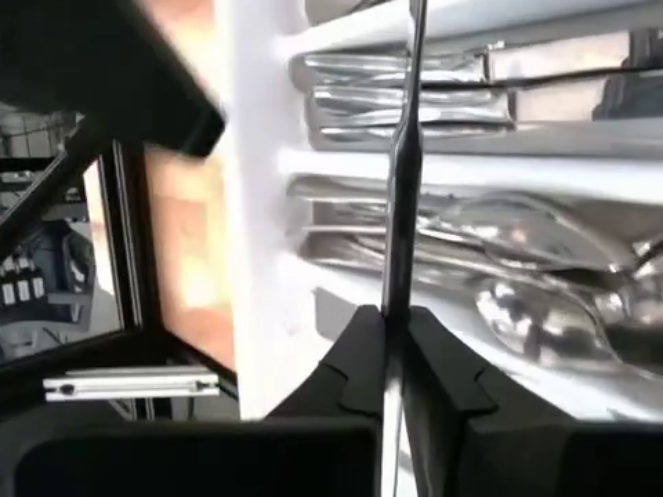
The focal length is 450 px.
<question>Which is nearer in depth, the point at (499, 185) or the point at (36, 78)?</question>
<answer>point at (36, 78)</answer>
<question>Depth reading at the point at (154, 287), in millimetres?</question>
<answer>459</answer>
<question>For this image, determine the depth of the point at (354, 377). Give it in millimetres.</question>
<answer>67</answer>
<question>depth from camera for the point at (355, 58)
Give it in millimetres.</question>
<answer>200</answer>
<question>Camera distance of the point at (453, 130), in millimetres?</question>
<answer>180</answer>
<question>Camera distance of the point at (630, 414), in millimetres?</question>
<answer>125</answer>
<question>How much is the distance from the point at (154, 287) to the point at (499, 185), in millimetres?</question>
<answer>394</answer>
